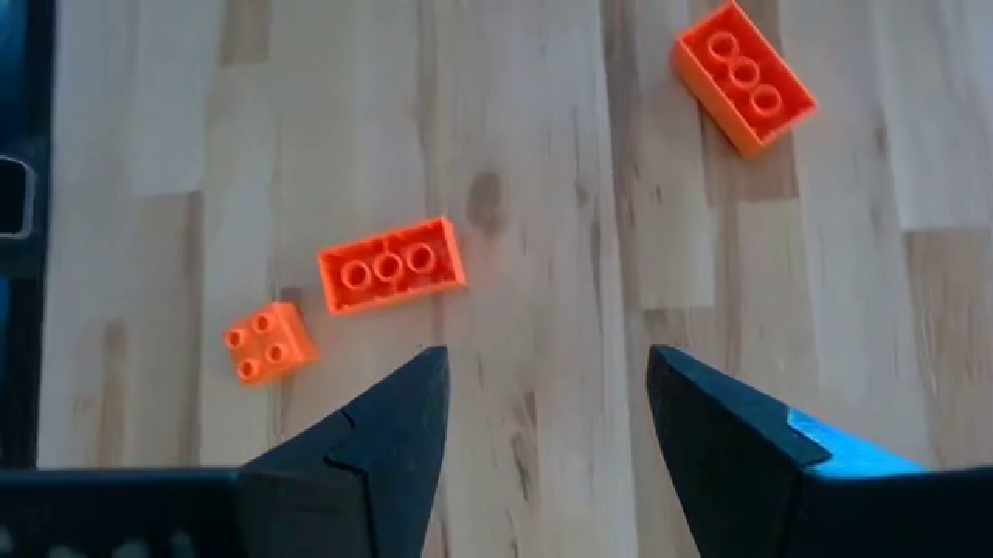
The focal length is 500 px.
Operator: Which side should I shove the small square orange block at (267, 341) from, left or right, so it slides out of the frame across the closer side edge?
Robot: right
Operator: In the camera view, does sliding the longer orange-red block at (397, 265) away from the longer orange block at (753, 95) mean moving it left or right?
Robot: left
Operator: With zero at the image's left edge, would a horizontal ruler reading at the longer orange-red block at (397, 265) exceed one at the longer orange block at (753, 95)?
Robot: no
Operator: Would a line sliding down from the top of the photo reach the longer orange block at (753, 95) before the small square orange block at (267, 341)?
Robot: yes
